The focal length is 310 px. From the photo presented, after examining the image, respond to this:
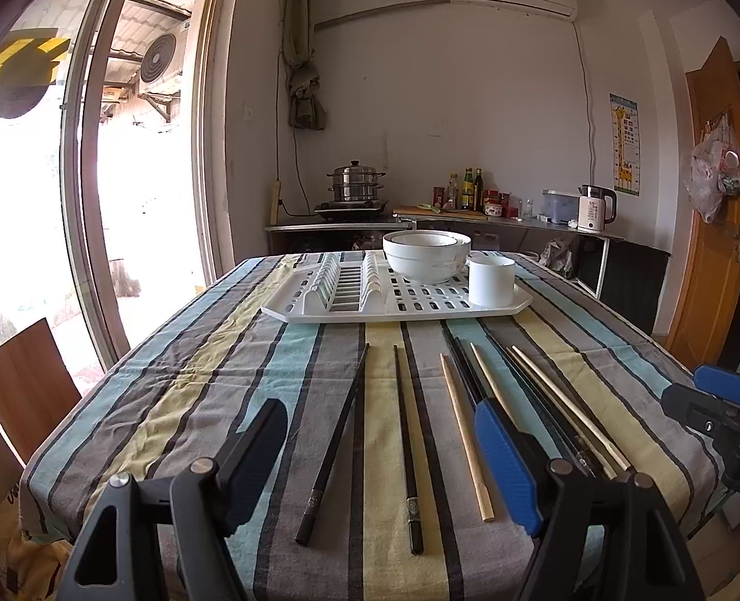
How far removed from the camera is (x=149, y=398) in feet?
0.813

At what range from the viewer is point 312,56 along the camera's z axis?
142.3cm

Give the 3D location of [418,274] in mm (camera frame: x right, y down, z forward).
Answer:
(79, -43, 507)

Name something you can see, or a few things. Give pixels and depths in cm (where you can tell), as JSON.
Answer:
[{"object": "orange door", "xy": [715, 213]}, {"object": "wooden chair", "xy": [23, 382]}, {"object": "wooden chopstick", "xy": [466, 427], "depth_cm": 21.7}, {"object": "kettle", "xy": [595, 209], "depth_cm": 117.9}, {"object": "white cup", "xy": [490, 280], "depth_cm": 40.4}, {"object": "white drying rack", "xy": [398, 310], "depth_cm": 42.2}]

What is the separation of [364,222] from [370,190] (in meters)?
0.245

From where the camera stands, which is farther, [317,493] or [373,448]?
[373,448]

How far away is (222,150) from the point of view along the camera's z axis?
1.132m

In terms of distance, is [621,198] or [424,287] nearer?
[424,287]

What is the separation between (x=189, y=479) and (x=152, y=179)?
2884 millimetres

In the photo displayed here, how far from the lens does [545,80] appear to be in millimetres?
1344

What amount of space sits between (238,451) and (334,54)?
2.184 metres

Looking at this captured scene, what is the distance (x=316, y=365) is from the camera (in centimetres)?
31.1

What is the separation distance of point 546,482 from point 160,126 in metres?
2.977

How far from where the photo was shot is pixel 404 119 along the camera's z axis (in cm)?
164.6

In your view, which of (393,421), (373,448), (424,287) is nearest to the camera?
(373,448)

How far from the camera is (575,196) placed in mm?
1351

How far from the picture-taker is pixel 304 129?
1744mm

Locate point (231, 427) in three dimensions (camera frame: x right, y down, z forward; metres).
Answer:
(-0.114, 0.102, 0.223)
